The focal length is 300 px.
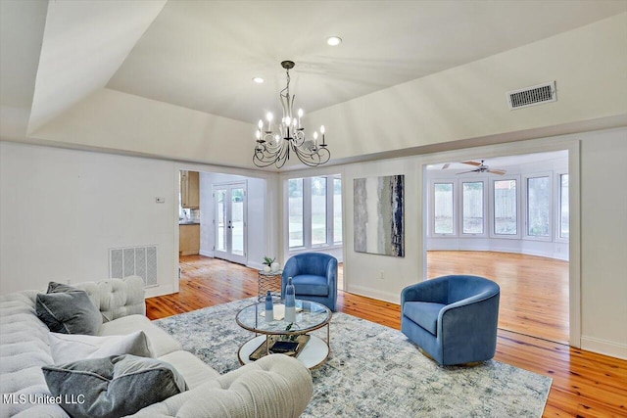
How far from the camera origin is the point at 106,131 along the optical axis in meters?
3.98

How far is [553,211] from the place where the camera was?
8375 millimetres

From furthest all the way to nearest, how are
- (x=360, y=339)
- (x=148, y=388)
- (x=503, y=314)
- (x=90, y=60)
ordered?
1. (x=503, y=314)
2. (x=360, y=339)
3. (x=90, y=60)
4. (x=148, y=388)

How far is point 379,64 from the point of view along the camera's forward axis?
125 inches

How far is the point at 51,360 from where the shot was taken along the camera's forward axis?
1483 millimetres

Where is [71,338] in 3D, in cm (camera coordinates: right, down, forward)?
(-127, 68, 160)

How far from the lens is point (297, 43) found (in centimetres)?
278

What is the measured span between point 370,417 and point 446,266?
5.99 metres

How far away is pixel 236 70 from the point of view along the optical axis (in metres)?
3.32

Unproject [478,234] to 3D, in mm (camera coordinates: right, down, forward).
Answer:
(5396, 833, 9938)

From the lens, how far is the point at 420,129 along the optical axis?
3.82 metres

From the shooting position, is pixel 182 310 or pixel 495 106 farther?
pixel 182 310

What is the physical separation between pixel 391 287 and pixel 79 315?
392 cm

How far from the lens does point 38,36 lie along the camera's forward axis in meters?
1.59

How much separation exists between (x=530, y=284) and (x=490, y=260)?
2.49 m

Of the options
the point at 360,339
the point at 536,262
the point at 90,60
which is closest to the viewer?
the point at 90,60

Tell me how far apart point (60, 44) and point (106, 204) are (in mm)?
3338

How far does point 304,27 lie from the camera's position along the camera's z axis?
254 centimetres

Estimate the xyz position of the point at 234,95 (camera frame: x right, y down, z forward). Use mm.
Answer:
(-1048, -1510, 4039)

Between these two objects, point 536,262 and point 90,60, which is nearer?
point 90,60

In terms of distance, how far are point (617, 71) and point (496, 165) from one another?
24.7 ft

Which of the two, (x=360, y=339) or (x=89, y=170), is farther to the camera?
(x=89, y=170)

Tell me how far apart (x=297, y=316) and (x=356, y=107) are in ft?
9.61
